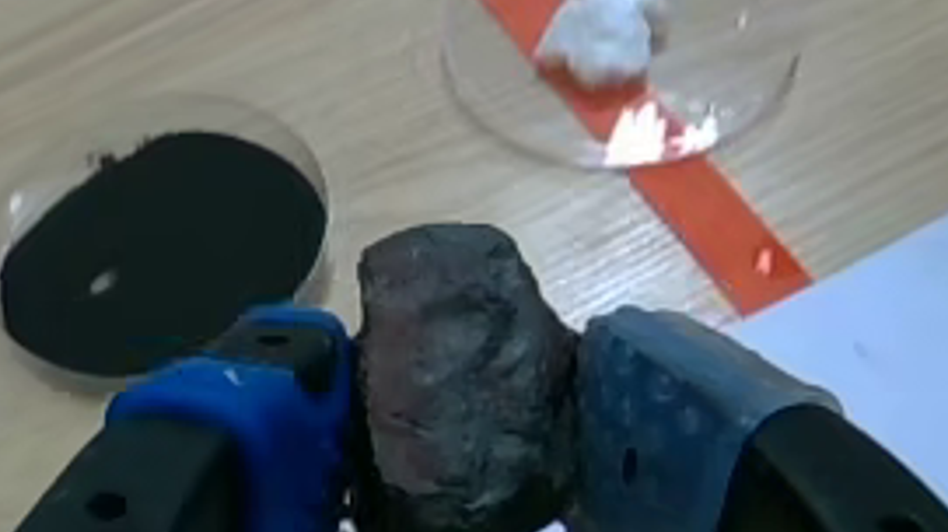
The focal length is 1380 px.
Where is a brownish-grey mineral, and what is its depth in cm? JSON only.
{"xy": [460, 460], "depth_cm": 12.2}
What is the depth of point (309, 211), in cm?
33.7
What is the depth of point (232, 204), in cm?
34.3
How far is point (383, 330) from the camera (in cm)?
12.4
